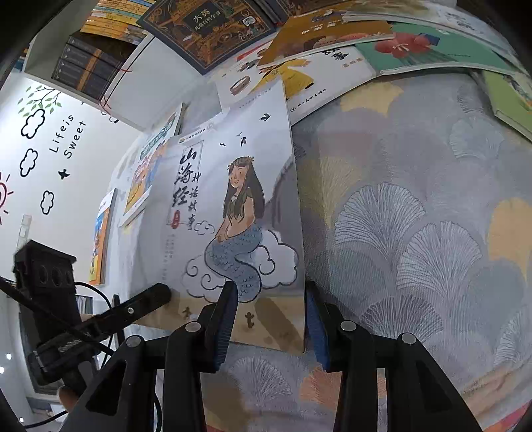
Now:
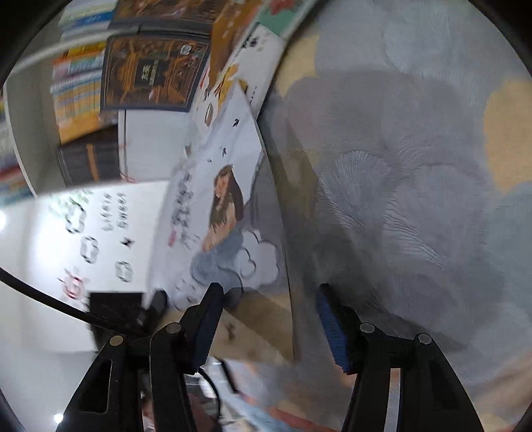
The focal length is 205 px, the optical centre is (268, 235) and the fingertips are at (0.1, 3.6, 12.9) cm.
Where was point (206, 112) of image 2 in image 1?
[237, 82]
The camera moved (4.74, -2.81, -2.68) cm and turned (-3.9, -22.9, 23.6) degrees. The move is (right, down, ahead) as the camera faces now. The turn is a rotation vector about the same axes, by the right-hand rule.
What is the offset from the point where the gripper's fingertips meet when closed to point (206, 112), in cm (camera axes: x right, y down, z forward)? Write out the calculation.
Match in image 1: (237, 82)
Lens distortion: too large to triangulate
Estimated depth ≈ 22.4 cm
Right of the camera ≈ -8.0 cm
Down from the camera ≈ -16.1 cm
From the fingertips = (right, down, depth) − fingertips = (-8.0, -16.1, 22.4) − (0.1, 3.6, 12.9) = (-8.1, -19.7, 9.5) cm
Between the fingers? no
